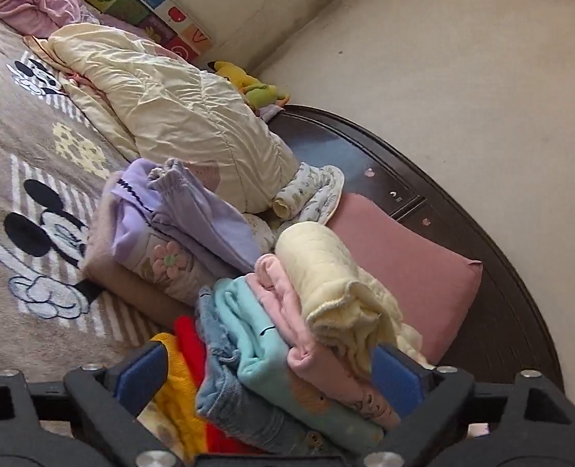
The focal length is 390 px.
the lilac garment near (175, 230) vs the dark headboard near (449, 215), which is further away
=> dark headboard
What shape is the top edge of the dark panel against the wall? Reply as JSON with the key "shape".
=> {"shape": "curved"}
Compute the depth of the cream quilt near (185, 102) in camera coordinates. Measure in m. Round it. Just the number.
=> 0.94
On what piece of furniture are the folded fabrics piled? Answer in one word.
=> Bed
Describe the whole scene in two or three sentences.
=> Folded clothes and other fabrics in many colours are piled on a bed with a patterned grey cover. A dark, curved headboard stands behind them against a plain pale wall. Blue-tipped gripper fingers show along the bottom edge.
